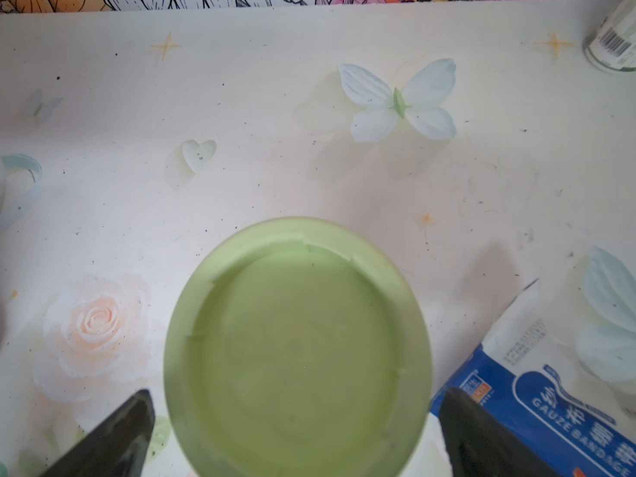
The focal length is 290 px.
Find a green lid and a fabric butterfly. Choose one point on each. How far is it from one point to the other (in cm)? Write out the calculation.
Green lid: pixel (297, 362), depth ≈ 9.1 cm
Fabric butterfly: pixel (412, 103), depth ≈ 25.9 cm
Gap across the image ≈ 17.9 cm
Depth gap = 25.9 - 9.1 = 16.8 cm
Distance = √(gap across the image² + depth gap²) = √(17.9² + 16.8²) = 24.5 cm
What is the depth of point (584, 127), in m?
0.23
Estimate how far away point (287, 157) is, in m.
0.26
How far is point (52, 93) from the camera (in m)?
0.32
